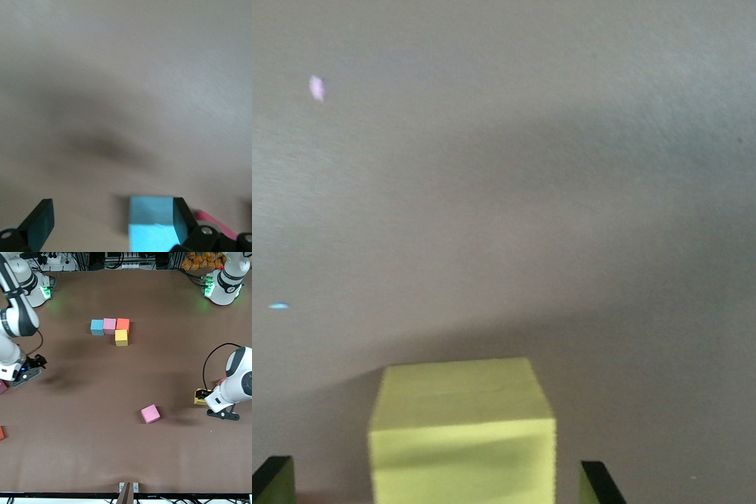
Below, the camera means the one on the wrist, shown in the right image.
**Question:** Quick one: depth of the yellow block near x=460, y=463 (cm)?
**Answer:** 16.7cm

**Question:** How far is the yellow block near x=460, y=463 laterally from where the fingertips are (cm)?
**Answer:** right: 0.8cm

